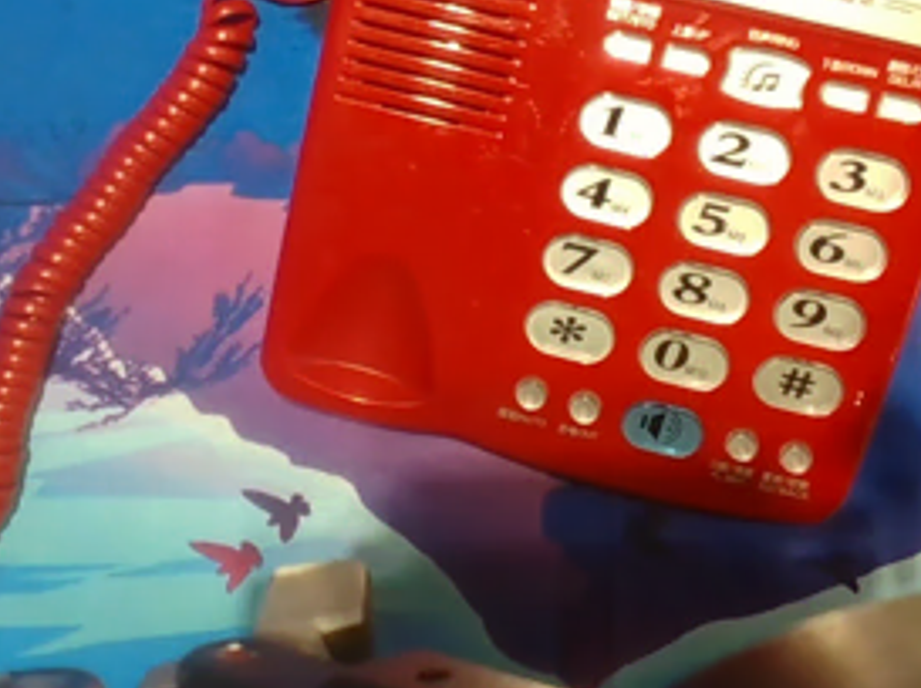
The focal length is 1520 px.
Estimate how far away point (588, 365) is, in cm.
39.5
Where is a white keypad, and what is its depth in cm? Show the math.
Location: (740, 150)
Edge pixels: (699, 142), (787, 164)
Apparent span = √((787 - 699)² + (164 - 142)²) = 91 px
Actual span ≈ 2.3 cm
Distance from the camera = focal length × actual span / apparent span = 1520 × 2.3 / 91 = 38.4 cm
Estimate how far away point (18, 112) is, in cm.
42.7
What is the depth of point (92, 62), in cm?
42.7
